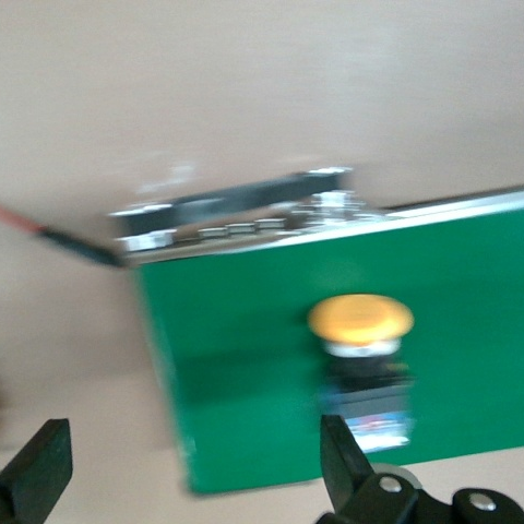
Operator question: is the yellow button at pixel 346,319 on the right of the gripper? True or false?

True

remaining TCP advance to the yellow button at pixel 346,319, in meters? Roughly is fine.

0.05 m

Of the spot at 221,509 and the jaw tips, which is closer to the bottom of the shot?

The spot at 221,509

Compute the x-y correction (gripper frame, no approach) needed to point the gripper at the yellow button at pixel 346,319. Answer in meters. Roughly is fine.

Right 0.07 m, up 0.03 m

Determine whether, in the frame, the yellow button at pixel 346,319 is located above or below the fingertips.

Above

